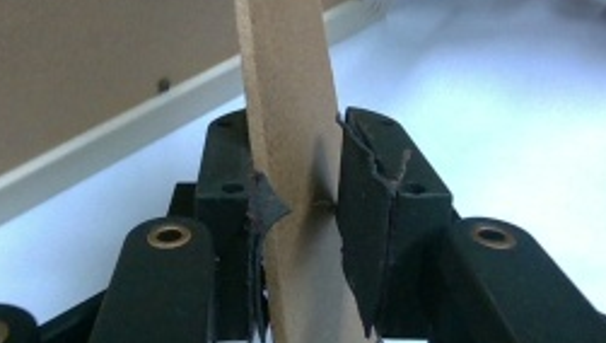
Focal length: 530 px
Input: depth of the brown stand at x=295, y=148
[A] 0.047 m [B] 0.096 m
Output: [B] 0.096 m
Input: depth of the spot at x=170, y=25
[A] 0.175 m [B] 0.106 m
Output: [A] 0.175 m
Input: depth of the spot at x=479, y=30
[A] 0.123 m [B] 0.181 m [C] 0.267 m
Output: [C] 0.267 m
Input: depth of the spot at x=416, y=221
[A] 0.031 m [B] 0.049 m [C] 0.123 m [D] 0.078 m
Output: [D] 0.078 m
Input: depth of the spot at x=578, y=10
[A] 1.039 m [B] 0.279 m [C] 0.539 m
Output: [B] 0.279 m
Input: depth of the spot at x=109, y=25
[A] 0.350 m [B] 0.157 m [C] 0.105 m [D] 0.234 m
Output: [B] 0.157 m
